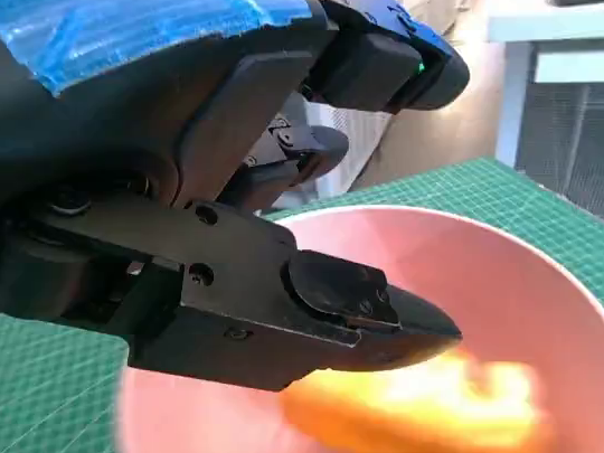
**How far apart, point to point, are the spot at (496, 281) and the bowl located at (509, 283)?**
0.008 m

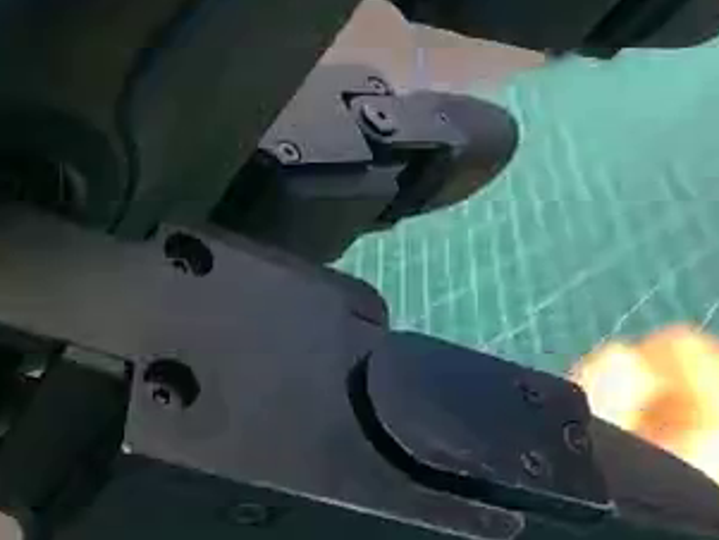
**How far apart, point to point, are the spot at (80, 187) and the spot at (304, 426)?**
0.025 m

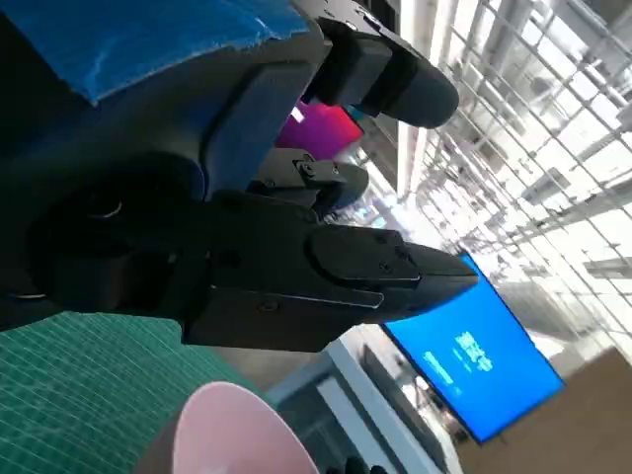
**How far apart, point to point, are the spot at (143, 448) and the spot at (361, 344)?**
0.945 m

